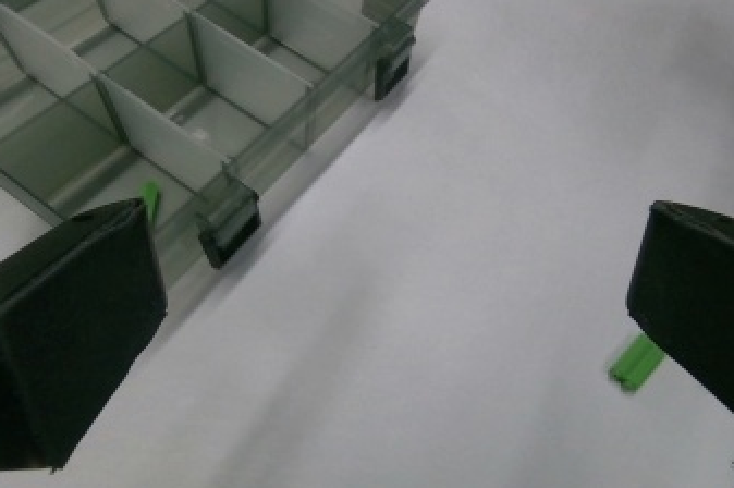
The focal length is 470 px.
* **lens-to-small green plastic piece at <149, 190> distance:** 19.7 cm
